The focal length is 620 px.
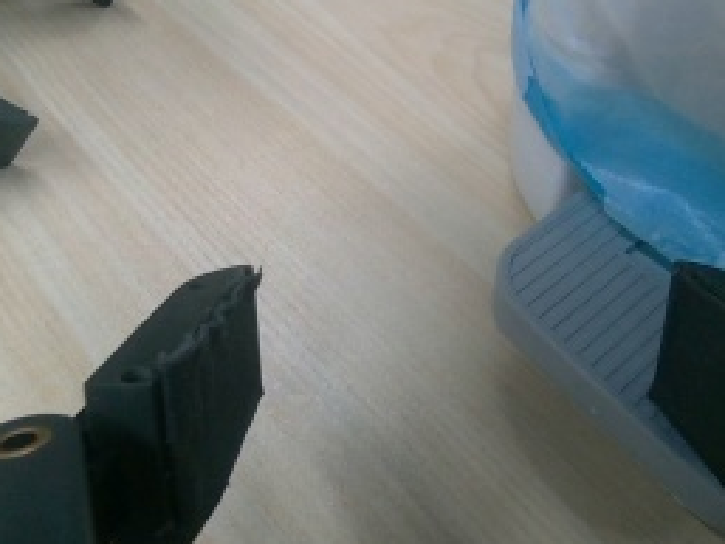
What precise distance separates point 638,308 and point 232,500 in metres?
0.084

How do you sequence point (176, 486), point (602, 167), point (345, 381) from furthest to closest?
point (345, 381) > point (602, 167) > point (176, 486)

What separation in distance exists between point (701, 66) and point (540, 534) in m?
0.089

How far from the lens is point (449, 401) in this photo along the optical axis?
0.134m

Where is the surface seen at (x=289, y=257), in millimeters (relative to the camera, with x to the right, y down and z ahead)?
(-18, -4, 156)

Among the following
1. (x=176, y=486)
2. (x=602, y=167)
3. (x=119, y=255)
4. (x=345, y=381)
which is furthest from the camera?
(x=119, y=255)

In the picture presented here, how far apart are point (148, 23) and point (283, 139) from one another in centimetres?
7.8

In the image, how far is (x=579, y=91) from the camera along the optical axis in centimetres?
11.1

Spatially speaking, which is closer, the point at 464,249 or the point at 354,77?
the point at 464,249

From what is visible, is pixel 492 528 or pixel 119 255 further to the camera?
pixel 119 255

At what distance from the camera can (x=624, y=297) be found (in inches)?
3.83

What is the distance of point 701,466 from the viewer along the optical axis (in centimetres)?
8.3

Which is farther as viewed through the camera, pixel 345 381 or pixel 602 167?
pixel 345 381

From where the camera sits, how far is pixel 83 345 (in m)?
0.142

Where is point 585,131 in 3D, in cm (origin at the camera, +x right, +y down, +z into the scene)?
(4.3, -2.7, 11.5)

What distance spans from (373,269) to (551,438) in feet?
0.190

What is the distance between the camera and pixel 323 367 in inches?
5.46

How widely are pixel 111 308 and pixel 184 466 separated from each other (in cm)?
9.0

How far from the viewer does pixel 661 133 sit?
0.337 feet

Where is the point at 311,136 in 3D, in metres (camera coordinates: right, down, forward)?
(-0.015, -0.040, 0.182)

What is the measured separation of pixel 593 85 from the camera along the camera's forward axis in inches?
4.23

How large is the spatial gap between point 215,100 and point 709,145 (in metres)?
0.144

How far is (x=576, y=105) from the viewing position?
114mm
